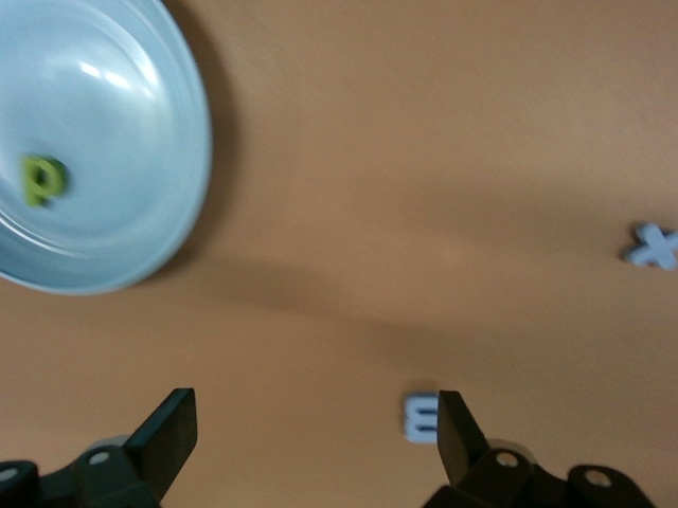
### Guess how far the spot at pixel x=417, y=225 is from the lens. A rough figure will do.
Around 25 cm.

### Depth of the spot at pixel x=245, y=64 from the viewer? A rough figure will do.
Somewhere near 23 cm.

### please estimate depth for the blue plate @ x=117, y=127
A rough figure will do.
That's 24 cm.

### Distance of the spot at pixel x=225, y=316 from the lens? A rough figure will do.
Estimated at 28 cm.

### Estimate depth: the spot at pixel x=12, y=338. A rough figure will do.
30 cm or so.

